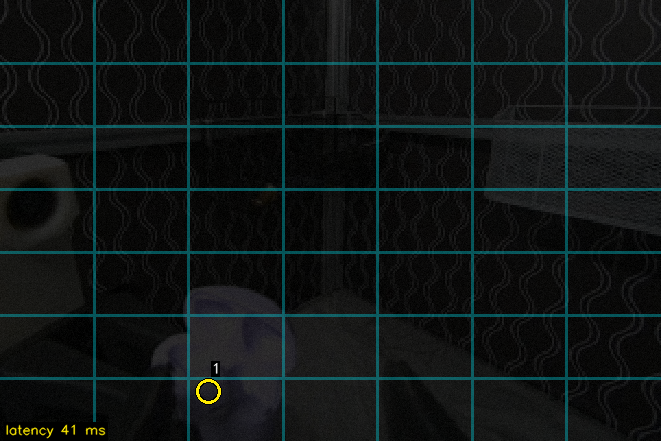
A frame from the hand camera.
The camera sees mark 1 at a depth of 10.7 cm.
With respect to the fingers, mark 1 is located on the left.
